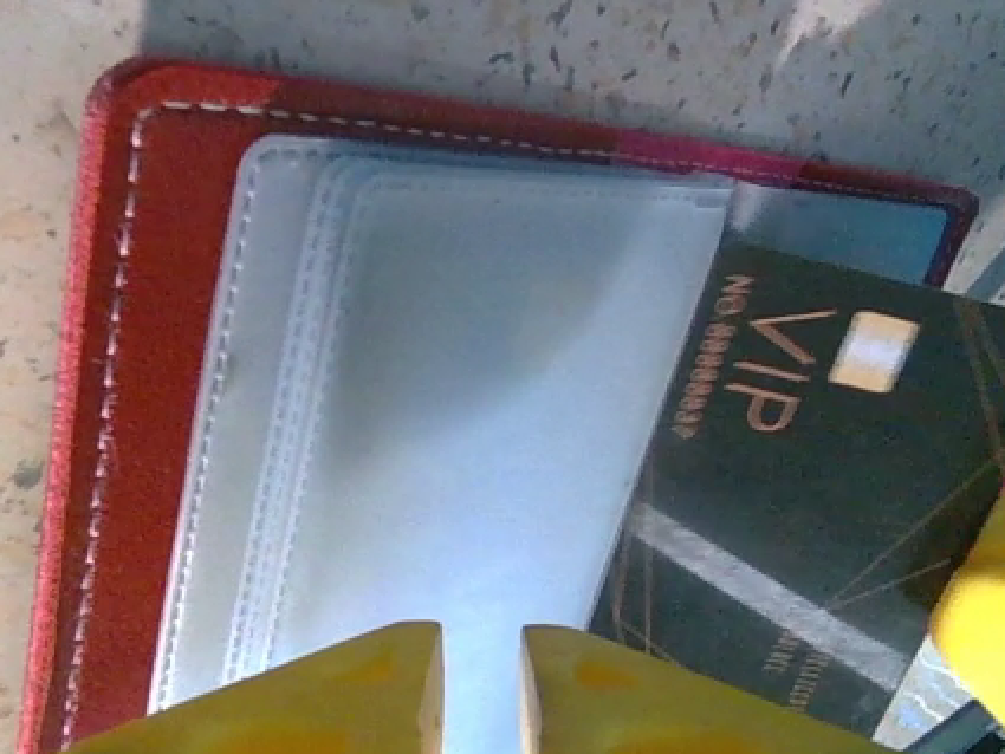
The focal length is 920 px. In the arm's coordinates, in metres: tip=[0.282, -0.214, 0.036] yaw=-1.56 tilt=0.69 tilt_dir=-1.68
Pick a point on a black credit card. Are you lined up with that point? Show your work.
Black credit card: pixel (824, 481)
Spot straight below the gripper: (381, 570)
Error right in the image ≈ 0.067 m
Error up in the image ≈ -0.012 m (measured in the arm's xy plane; from this camera angle, the point appears above the landing spot)
Image right, in the arm's axes = (cos(yaw), sin(yaw)) = (cos(-1.56), sin(-1.56)) = (0.011, -1.000)
Image up, in the arm's axes = (-sin(yaw), cos(yaw)) = (1.000, 0.011)
Move = error right · image right + error up · image up = 0.067 · (0.011, -1.000) + (-0.012) · (1.000, 0.011) = (-0.011, -0.067) m
Goal = tip + move = (0.282, -0.214) + (-0.011, -0.067) = (0.271, -0.281) m
Distance to move = √((-0.011)² + (-0.067)²) = 0.068 m
Lined up (within 0.02 m)? 0.068 ≥ 0.02, so no
